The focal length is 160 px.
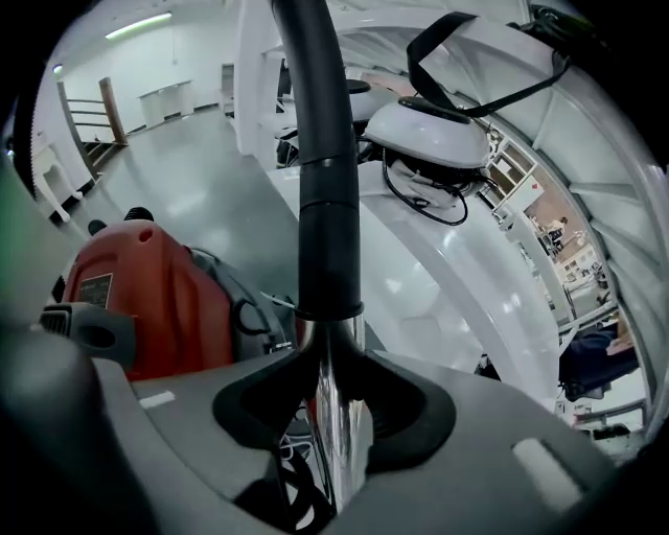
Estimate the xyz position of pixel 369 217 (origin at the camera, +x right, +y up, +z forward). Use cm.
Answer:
(22.7, 35.4, 99.5)

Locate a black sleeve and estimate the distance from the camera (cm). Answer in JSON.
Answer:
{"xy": [328, 210], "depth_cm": 7.6}

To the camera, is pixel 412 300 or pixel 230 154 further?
pixel 230 154

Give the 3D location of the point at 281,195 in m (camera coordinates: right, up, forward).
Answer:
(-0.277, 0.395, 0.753)

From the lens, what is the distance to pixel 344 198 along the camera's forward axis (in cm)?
7.8

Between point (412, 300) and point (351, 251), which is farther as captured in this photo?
point (412, 300)

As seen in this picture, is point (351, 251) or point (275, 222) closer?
point (351, 251)

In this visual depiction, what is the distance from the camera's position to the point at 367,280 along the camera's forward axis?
2.450ft

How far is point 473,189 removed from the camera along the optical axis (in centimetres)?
32.4

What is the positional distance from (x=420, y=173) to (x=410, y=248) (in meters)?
0.18

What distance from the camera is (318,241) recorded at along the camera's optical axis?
0.08m

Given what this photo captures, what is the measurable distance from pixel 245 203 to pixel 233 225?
154mm

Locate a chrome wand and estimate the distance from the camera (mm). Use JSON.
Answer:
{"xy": [340, 409], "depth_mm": 76}

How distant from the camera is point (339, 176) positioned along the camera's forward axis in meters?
0.07

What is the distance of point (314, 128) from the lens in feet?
0.23

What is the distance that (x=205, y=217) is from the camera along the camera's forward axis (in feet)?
1.96

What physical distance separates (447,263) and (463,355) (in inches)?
31.36

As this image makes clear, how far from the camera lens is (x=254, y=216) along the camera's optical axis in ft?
2.15

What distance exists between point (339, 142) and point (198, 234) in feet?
2.51
